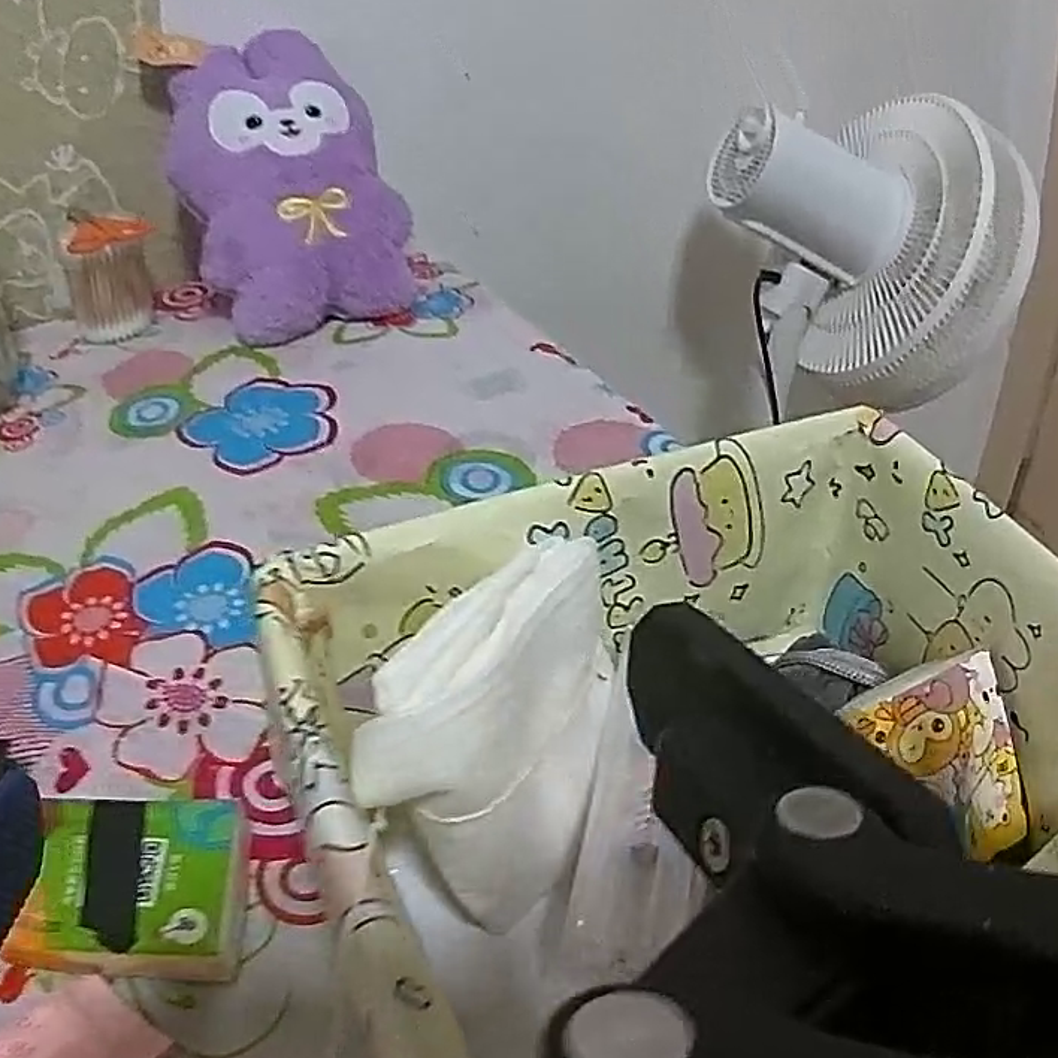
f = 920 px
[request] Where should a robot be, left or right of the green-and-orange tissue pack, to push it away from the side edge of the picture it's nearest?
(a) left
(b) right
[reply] a
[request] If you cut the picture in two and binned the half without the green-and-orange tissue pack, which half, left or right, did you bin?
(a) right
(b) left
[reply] a
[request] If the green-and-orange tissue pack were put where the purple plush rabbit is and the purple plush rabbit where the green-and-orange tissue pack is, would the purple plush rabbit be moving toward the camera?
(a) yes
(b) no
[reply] a
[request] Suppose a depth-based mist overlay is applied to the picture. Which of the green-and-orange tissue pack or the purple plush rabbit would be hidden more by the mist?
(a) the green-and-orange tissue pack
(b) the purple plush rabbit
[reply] b
